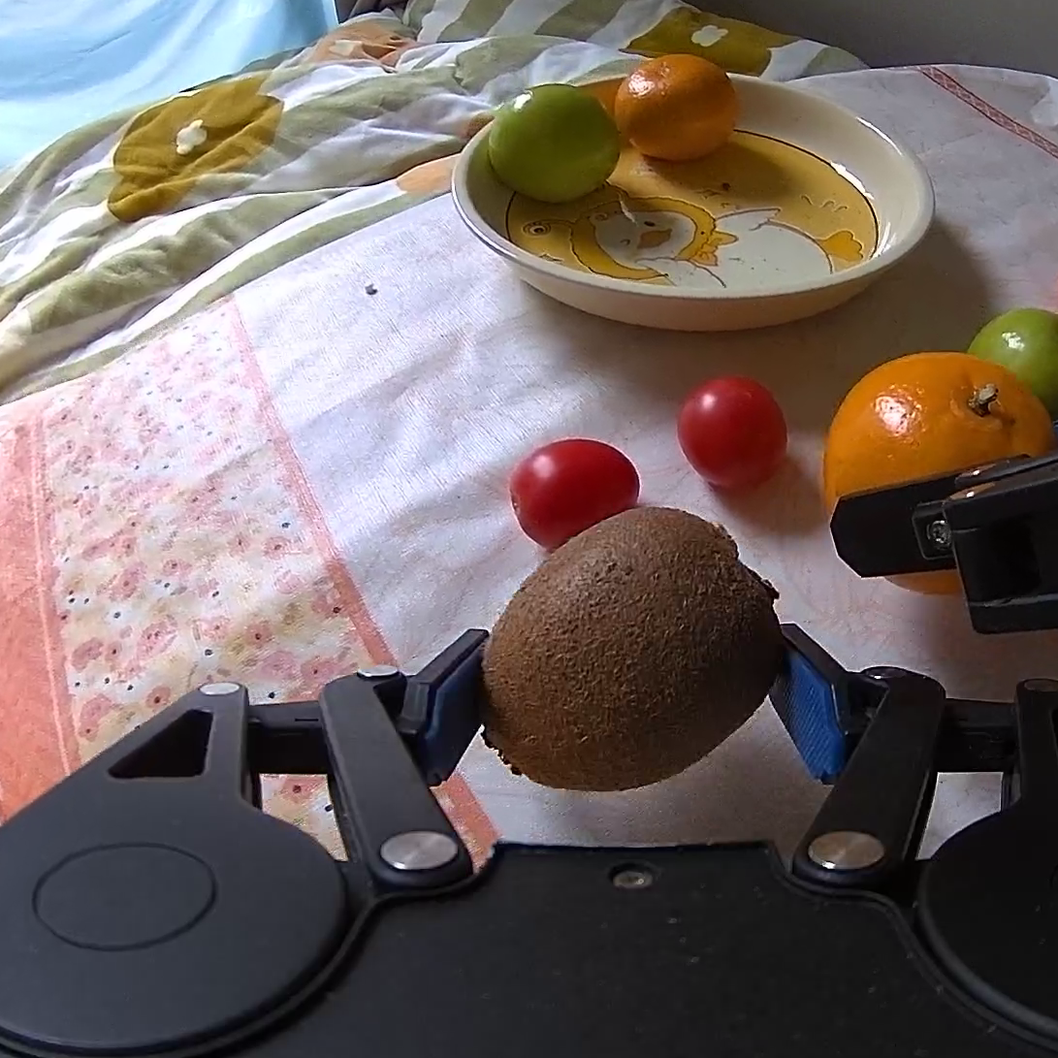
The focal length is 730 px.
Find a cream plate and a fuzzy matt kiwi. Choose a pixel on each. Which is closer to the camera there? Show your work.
Cream plate: at (776, 228), depth: about 29.1 cm
Fuzzy matt kiwi: at (641, 644), depth: about 11.9 cm
Comparison: 11.9 < 29.1
Closer to the camera: fuzzy matt kiwi
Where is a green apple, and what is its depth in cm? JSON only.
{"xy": [555, 144], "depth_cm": 27.5}
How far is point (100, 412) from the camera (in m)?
0.24
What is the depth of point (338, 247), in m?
0.31
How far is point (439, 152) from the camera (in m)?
0.70
